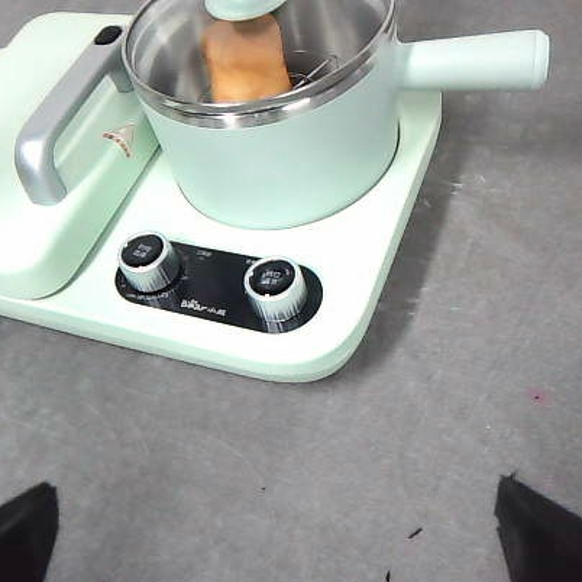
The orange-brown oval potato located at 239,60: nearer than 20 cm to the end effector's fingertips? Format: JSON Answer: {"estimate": false}
